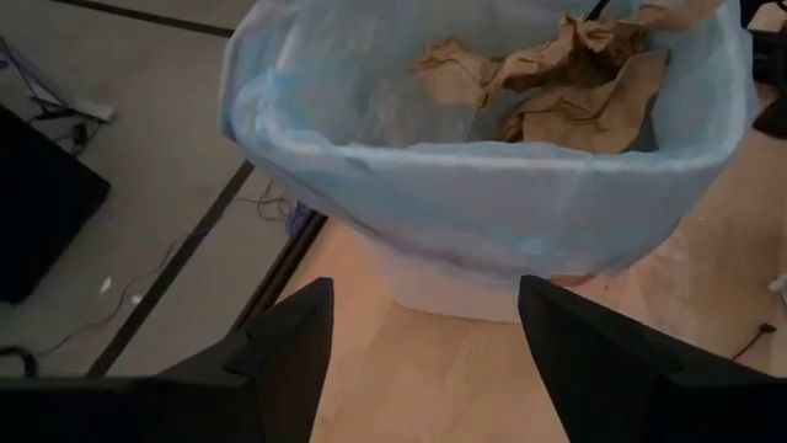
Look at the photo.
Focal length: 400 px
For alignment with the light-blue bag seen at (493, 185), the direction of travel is right.
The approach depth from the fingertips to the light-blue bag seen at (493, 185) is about 7 centimetres.
